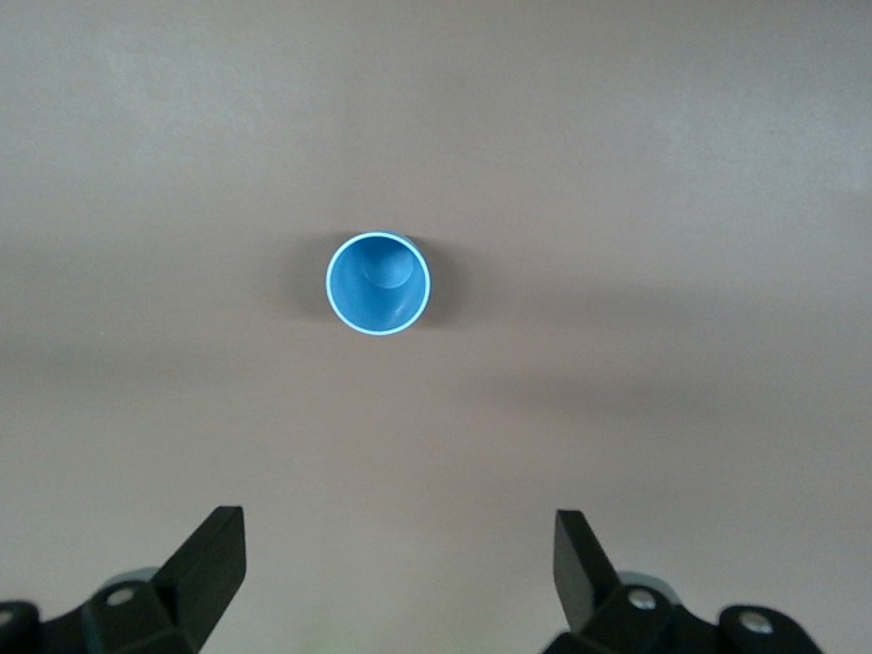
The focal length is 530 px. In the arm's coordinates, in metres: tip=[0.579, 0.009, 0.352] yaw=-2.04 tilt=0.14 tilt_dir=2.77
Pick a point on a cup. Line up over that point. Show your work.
Cup: at (376, 273)
Where the gripper would land: (418, 297)
Offset right in the picture ≈ -0.039 m
Offset up in the picture ≈ 0.024 m
Picture right, in the arm's axes = (cos(yaw), sin(yaw)) = (cos(-2.04), sin(-2.04)) = (-0.452, -0.892)
Picture up, in the arm's axes = (-sin(yaw), cos(yaw)) = (0.892, -0.452)
Move = offset right × picture right + offset up × picture up = -0.039 × (-0.452, -0.892) + 0.024 × (0.892, -0.452) = (0.039, 0.024) m
Goal = tip + move = (0.579, 0.009) + (0.039, 0.024) = (0.618, 0.033) m
Length of the move = √(0.039² + 0.024²) = 0.046 m
Lined up before the move (within 0.02 m)? 0.046 ≥ 0.02, so no
